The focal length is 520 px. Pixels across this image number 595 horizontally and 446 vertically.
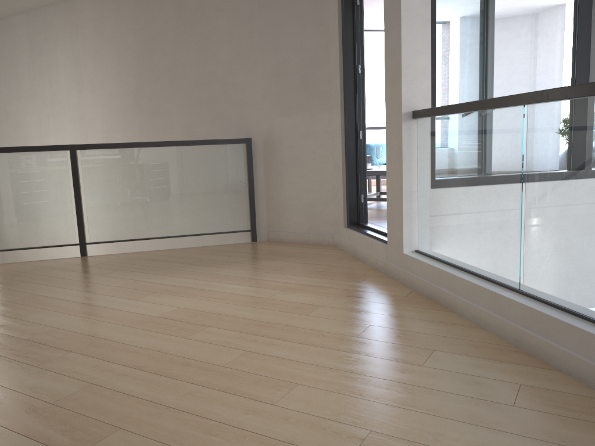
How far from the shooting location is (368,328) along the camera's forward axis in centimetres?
256

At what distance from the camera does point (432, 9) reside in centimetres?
320

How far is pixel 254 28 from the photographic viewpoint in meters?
4.79

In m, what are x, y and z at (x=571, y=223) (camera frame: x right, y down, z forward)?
(1.09, 0.00, 2.04)

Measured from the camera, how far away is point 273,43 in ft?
15.4

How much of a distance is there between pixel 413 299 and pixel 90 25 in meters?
4.98

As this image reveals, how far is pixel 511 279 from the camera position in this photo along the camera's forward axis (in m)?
2.43

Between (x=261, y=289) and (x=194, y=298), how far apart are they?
43cm

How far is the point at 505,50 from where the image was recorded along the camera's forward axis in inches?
138

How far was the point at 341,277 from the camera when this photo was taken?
11.7 feet

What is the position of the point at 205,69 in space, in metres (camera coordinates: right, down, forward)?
(-0.92, -1.53, 5.15)

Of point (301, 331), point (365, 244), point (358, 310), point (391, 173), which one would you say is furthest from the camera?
point (365, 244)

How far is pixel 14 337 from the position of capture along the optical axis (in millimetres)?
2635

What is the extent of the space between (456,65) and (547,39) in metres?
0.72

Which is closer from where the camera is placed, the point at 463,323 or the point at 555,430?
the point at 555,430

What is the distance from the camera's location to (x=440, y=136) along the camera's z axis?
9.69ft

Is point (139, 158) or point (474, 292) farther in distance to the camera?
point (139, 158)

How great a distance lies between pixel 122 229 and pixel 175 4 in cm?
235

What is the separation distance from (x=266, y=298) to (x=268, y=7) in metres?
2.87

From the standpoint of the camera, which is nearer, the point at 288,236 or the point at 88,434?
the point at 88,434

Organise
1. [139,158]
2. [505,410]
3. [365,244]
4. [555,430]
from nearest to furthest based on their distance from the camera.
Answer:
[555,430]
[505,410]
[365,244]
[139,158]

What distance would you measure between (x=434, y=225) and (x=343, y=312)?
2.62 ft

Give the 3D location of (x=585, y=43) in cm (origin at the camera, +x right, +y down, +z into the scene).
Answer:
(199, -124, 357)
